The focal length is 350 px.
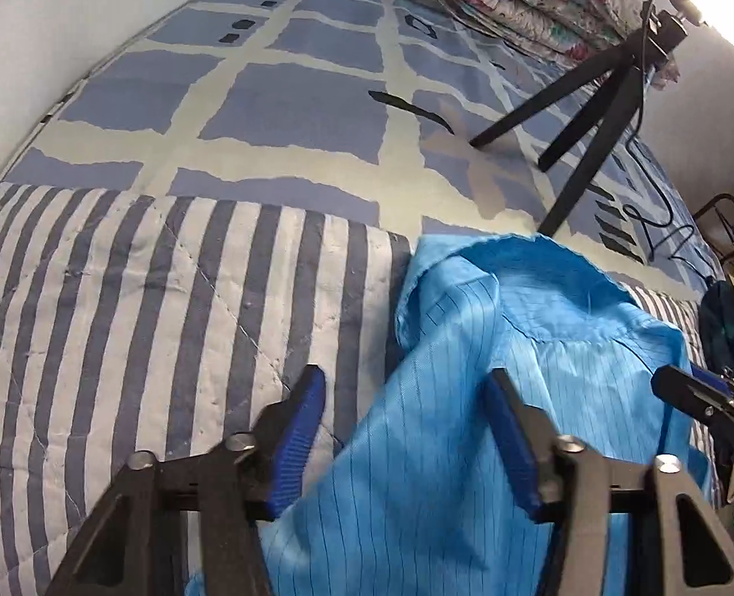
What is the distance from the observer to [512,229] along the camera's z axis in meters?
0.220

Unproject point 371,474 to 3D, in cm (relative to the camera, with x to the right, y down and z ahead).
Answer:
(0.0, 5.5, 10.1)

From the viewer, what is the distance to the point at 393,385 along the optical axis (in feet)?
0.355

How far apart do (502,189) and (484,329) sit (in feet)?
0.544

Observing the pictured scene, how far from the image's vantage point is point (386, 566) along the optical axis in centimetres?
9.5

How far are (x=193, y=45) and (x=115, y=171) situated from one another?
0.196m

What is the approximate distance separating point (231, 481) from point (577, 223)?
0.318 meters

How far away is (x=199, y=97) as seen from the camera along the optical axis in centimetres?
20.5

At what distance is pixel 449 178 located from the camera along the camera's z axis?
223 millimetres

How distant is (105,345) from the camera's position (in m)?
0.107

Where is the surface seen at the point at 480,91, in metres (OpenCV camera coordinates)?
(0.124, -0.233, 0.336)

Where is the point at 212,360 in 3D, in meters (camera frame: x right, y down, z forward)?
(-0.057, 0.023, 0.120)

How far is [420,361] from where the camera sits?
110 millimetres

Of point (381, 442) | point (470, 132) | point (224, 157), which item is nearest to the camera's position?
point (381, 442)

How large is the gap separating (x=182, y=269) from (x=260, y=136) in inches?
4.29

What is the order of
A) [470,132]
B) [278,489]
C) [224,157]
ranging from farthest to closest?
[470,132], [224,157], [278,489]

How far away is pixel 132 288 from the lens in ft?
0.393

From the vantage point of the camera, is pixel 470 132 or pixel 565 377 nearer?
pixel 565 377

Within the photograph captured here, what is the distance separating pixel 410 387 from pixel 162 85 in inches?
10.87

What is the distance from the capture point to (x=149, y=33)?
0.245 m

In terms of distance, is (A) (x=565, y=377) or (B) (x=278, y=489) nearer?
(B) (x=278, y=489)

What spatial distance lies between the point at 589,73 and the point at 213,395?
11.76 inches
